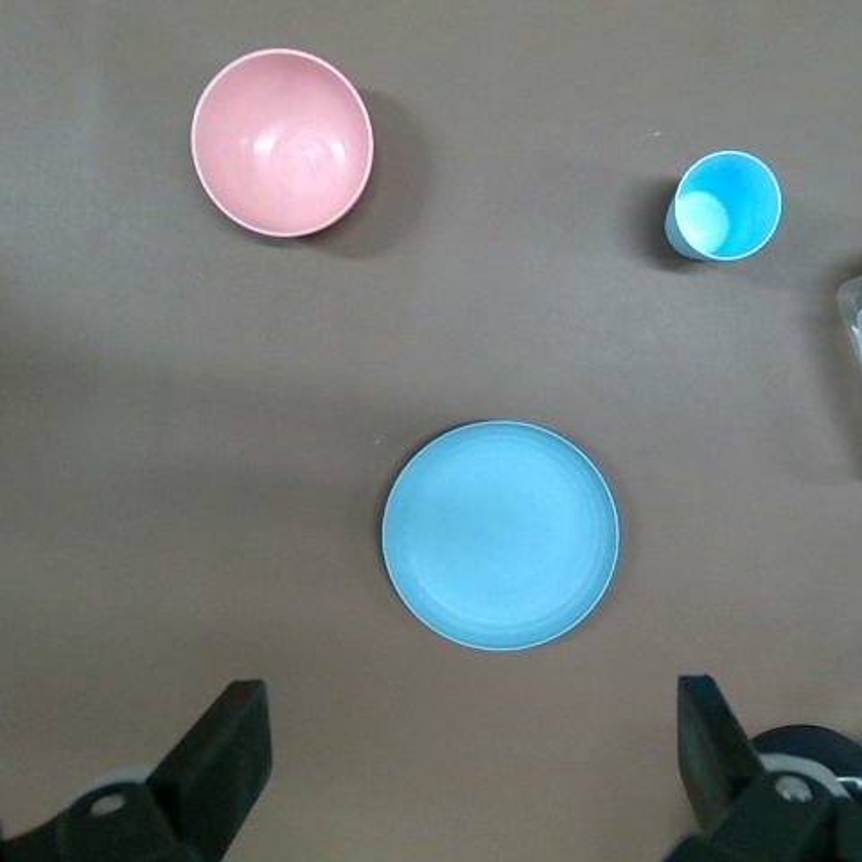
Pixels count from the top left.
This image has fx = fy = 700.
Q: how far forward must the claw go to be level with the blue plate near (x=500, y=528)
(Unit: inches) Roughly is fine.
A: About 17 in.
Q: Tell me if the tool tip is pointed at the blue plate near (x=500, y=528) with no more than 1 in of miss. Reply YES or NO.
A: NO.
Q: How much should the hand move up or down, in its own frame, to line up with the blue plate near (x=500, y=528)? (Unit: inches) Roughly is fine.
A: 3 in down.
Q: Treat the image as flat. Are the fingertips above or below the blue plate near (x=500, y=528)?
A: Below.
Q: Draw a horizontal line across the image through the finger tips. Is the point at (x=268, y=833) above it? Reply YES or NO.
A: NO.
